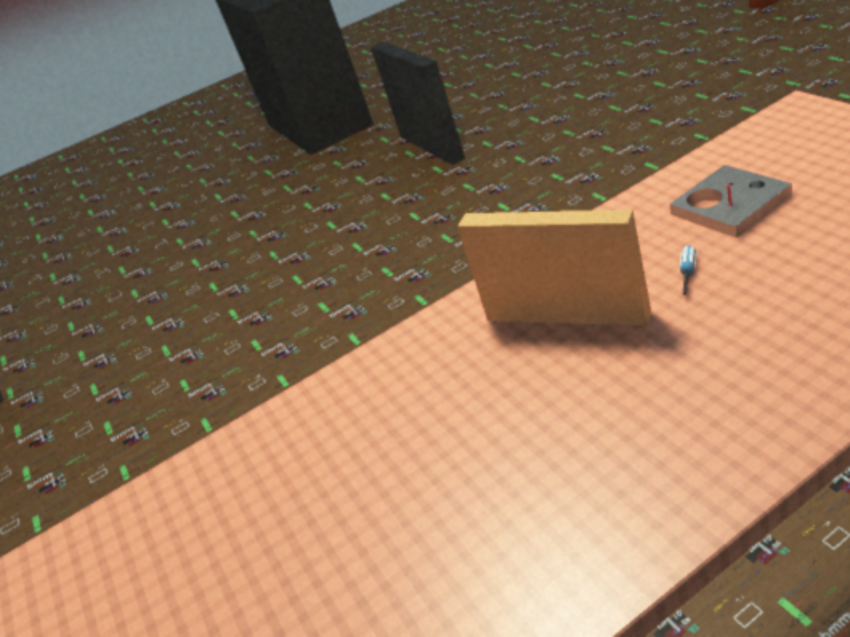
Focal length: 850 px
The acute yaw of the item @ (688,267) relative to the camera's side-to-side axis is 71 degrees.
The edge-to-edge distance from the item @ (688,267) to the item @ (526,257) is 40mm.
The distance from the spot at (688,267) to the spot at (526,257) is 201mm.
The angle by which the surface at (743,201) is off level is 0 degrees.
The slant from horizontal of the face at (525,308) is 90 degrees.
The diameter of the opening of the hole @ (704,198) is 47mm.
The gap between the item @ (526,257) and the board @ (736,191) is 168mm.
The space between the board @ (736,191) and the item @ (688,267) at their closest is 55mm.
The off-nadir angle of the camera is 55 degrees.
